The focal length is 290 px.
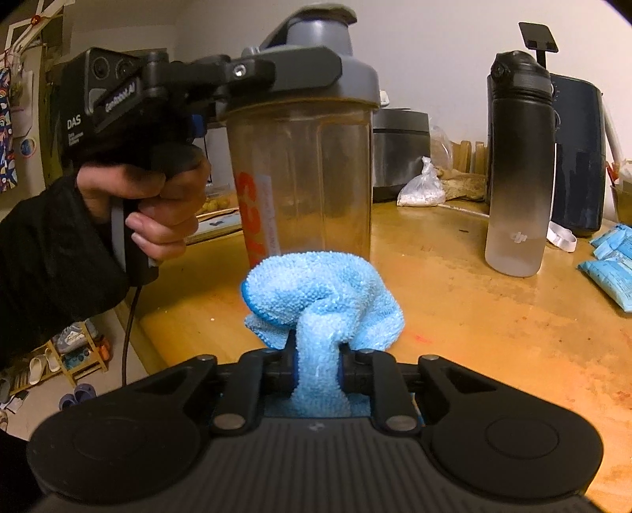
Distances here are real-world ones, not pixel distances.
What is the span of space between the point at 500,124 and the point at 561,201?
283mm

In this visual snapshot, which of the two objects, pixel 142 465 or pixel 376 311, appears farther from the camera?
pixel 376 311

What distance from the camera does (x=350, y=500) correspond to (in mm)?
36

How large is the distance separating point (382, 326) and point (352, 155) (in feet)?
0.272

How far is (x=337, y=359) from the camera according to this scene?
0.100 m

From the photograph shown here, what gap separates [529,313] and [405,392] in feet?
0.705

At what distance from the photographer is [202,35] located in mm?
1614

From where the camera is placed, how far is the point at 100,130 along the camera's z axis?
0.335 ft

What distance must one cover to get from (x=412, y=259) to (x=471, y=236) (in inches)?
5.43

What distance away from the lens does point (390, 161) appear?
57.2cm

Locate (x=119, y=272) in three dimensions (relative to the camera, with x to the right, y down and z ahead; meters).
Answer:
(-0.148, 0.004, 0.187)

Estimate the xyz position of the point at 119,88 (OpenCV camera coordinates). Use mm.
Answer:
(-82, -74, 85)

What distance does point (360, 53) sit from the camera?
94.9 cm

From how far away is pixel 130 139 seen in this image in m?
0.141

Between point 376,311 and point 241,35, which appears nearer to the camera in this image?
point 376,311

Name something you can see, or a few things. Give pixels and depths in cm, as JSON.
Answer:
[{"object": "bottle", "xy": [516, 166], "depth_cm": 23.1}, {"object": "table", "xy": [474, 316], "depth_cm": 21.5}, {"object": "cloth", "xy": [324, 296], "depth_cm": 11.2}, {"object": "shaker", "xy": [304, 158], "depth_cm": 12.8}]

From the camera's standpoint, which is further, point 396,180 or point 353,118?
point 396,180

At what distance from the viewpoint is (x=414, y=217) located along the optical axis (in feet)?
1.611
